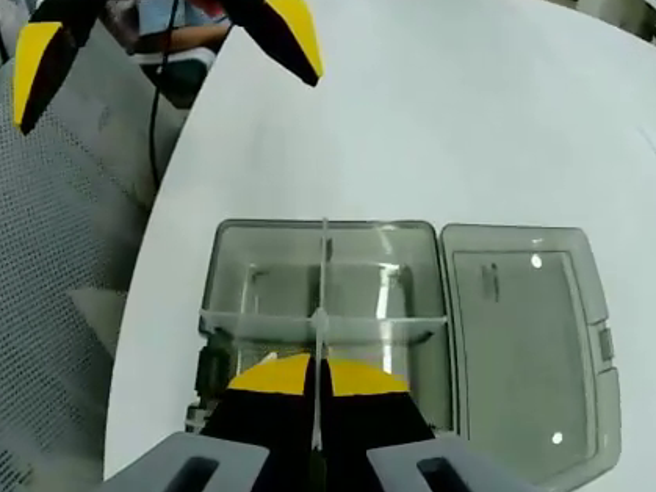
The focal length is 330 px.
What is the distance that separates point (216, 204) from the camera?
234 mm

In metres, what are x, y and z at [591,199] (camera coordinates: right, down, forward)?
(0.236, -0.033, 0.226)

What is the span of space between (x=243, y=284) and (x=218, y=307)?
1.50 inches

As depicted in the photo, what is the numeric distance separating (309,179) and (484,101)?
0.203 meters

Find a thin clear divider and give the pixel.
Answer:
[321,273]

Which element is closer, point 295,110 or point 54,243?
point 54,243

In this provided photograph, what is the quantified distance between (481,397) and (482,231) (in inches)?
3.62

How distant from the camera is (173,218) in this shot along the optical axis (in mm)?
229

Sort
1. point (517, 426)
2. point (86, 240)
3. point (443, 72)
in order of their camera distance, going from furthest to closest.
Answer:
1. point (443, 72)
2. point (86, 240)
3. point (517, 426)

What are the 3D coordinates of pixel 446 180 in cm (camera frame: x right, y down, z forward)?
(9.1, -4.8, 23.8)

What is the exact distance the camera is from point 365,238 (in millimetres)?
180

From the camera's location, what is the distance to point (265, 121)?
276 mm

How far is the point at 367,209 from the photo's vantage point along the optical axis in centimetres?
22.8

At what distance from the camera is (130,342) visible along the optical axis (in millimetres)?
184

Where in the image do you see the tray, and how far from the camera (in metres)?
[262,296], 0.199 metres

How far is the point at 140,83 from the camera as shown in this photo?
0.770ft

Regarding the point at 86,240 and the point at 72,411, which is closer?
the point at 72,411

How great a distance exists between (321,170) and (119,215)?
16.7 cm

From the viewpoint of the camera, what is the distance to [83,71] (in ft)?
0.600
